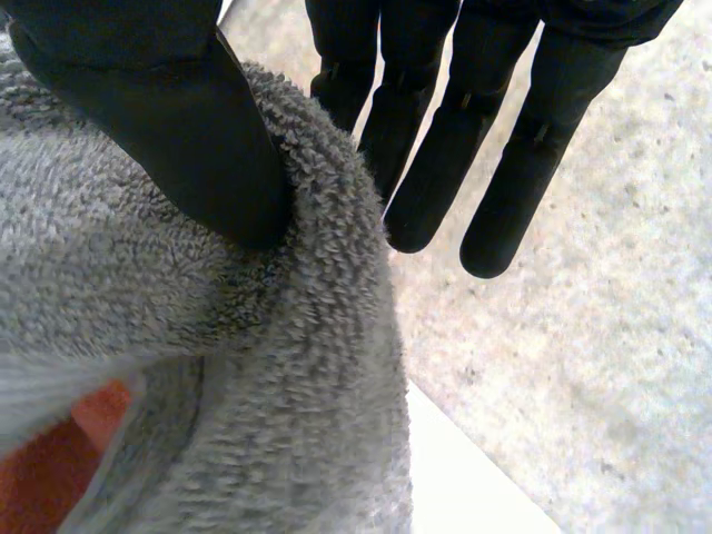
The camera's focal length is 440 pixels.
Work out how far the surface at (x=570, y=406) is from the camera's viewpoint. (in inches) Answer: 23.0
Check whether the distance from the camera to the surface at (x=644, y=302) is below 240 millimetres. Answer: No.
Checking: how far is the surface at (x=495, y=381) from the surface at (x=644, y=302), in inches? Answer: 8.6
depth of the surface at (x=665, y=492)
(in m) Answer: 0.535
